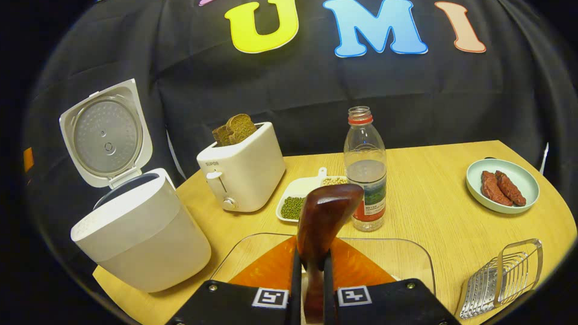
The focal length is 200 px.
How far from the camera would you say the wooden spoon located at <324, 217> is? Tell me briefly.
Approximately 9.0 cm.
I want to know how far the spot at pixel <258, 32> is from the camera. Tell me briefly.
Looks like 60.9 cm.
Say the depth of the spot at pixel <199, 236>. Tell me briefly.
Close to 26.1 cm.
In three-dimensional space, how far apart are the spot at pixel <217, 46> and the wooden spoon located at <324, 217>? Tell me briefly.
Just about 89.8 cm.
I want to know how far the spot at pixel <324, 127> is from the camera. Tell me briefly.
72.9 cm, roughly.
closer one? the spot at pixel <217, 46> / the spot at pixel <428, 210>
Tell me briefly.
The closer one is the spot at pixel <428, 210>.
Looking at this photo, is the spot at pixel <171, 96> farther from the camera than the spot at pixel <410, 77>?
Yes
